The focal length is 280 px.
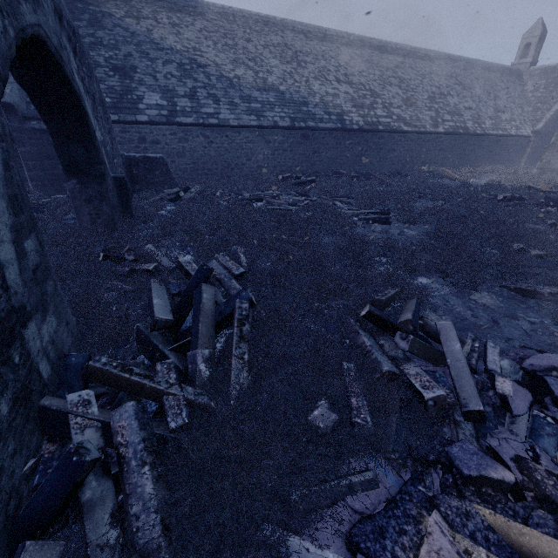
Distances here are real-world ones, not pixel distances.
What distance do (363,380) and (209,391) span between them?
1526 millimetres

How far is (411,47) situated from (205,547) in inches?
1249

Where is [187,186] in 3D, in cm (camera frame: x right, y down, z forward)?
(-353, -360, 1081)

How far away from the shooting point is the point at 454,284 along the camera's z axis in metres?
5.36

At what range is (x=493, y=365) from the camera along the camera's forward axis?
3.45 m

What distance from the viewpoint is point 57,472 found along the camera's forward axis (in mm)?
1785

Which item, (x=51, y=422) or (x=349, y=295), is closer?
(x=51, y=422)

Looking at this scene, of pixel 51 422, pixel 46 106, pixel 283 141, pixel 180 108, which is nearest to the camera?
pixel 51 422

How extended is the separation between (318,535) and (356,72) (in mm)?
23756

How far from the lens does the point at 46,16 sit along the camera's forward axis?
4004 millimetres

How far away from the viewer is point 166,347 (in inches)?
134

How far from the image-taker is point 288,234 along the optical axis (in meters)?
6.54

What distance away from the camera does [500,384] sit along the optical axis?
3.01m

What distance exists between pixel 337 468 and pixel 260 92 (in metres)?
17.2

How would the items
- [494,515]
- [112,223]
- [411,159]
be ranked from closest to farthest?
[494,515] < [112,223] < [411,159]

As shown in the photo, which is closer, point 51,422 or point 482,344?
point 51,422

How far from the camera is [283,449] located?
229 cm

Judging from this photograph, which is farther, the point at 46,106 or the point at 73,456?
the point at 46,106

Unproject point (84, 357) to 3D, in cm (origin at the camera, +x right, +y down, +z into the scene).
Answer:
(-194, 78, 278)

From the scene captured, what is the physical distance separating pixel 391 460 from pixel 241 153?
48.7 feet

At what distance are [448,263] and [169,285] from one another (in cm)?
530

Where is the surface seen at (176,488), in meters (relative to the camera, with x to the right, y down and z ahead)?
(-0.75, 1.53, 2.04)

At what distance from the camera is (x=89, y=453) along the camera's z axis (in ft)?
6.12
